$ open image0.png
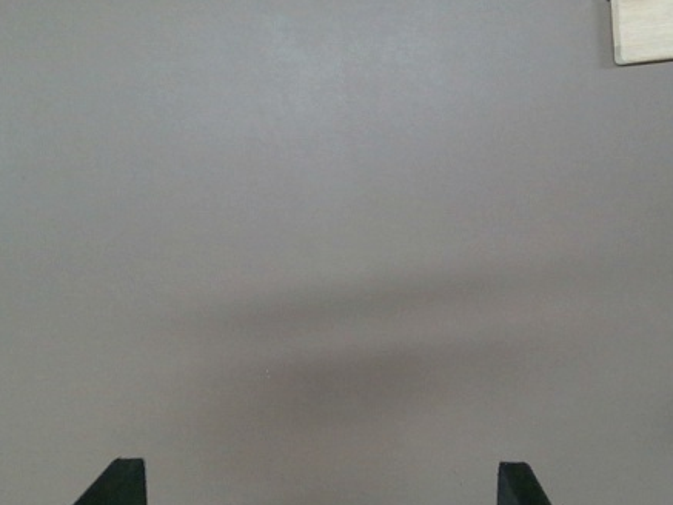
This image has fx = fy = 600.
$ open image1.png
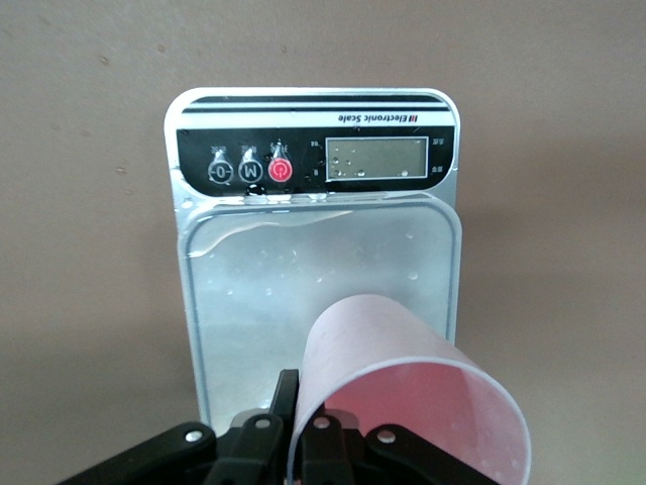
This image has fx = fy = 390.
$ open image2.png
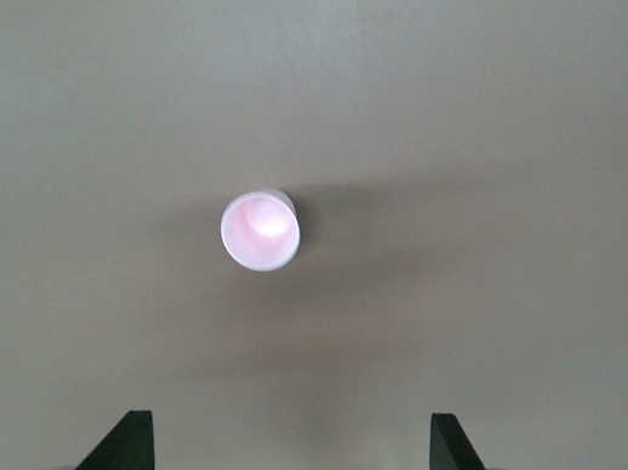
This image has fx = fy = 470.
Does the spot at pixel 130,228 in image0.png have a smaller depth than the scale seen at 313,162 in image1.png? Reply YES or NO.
NO.
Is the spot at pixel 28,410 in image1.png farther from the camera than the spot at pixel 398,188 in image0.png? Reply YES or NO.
NO.
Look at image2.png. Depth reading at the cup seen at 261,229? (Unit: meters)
0.534 meters.
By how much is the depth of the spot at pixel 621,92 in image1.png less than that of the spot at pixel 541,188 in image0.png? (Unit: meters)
0.327 meters.
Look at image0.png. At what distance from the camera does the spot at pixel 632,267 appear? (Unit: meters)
0.568 meters.
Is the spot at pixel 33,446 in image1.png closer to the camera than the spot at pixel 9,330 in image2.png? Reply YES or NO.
YES.
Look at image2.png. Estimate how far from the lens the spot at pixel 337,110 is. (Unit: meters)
0.500 meters.
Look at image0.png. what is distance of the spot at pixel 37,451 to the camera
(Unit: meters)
0.621 meters.
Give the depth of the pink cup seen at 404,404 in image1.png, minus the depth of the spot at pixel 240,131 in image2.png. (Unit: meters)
-0.317 meters.
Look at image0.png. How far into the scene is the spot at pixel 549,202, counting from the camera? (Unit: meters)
0.562 meters.
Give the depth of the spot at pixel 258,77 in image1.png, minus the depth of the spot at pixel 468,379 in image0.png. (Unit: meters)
-0.392 meters.
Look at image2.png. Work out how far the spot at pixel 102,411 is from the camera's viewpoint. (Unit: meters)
0.612 meters.
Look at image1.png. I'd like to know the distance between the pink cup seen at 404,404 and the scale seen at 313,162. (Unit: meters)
0.128 meters.
